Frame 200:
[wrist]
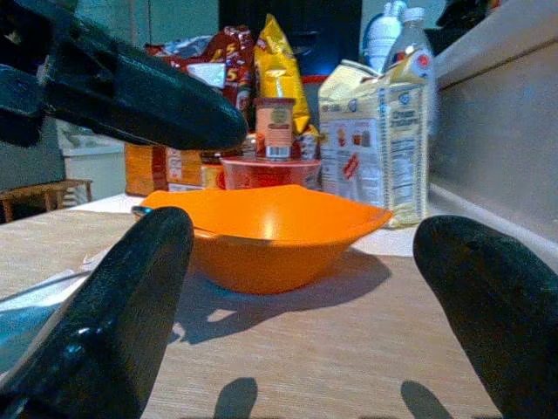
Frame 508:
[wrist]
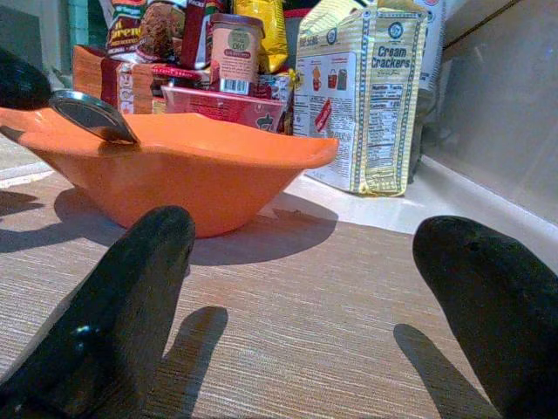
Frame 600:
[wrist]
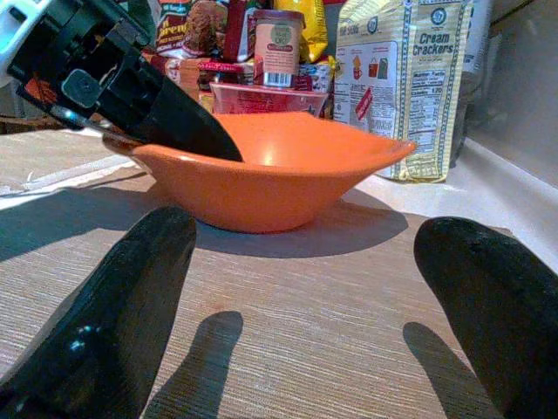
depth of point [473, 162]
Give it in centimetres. 43.1 cm
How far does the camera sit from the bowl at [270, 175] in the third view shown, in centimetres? 15.1 cm
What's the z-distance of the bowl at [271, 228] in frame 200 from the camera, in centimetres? 34.8 cm
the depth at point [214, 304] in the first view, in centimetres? 24.2 cm
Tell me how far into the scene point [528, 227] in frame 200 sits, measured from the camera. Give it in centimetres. 31.5 cm
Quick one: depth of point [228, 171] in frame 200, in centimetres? 42.8 cm
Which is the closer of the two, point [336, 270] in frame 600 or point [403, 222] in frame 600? point [336, 270] in frame 600
